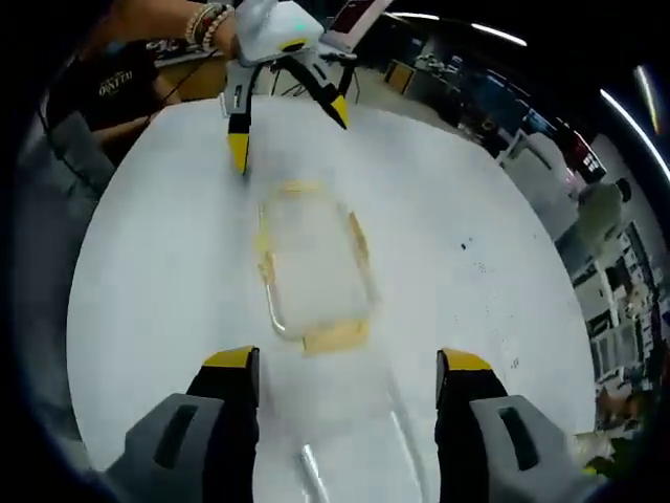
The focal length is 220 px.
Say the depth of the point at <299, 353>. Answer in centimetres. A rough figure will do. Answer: About 18 cm
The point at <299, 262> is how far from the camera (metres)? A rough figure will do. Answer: About 0.23 m
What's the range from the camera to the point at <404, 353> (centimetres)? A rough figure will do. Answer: About 21 cm
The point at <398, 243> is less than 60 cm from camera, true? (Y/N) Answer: Y
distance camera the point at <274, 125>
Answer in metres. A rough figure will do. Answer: About 0.37 m
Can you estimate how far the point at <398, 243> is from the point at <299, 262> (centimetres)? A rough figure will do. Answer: About 13 cm
